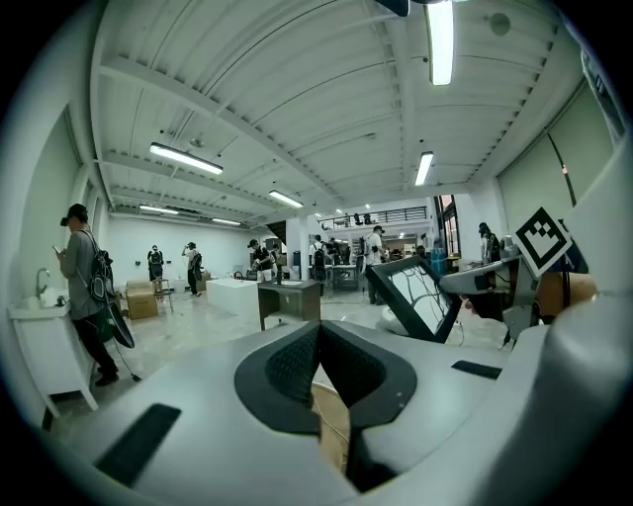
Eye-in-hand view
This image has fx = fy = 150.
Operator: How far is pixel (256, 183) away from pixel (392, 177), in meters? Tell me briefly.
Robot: Just about 3.27 m.
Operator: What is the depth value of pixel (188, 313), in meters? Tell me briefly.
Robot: Estimated at 2.35 m.
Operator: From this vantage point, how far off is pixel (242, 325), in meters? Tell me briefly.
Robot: The depth is 2.18 m.
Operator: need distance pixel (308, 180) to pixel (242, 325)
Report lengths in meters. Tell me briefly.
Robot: About 3.04 m, straight-line.
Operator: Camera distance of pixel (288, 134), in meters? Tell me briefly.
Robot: Depth: 1.87 m.
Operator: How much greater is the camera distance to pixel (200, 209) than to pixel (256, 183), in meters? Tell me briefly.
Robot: I'd say 0.54 m.
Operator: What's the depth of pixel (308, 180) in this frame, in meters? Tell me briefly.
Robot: Somewhere near 2.97 m.
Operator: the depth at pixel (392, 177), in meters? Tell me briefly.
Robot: Somewhere near 3.21 m.
